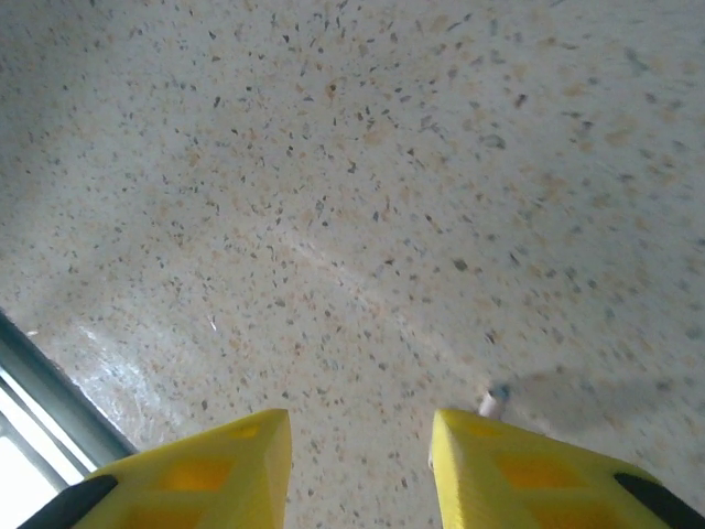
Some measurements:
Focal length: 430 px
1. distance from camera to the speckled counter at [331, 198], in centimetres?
14.5 cm
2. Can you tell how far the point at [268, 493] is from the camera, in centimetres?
7.3 cm
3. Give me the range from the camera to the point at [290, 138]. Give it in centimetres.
14.6 cm
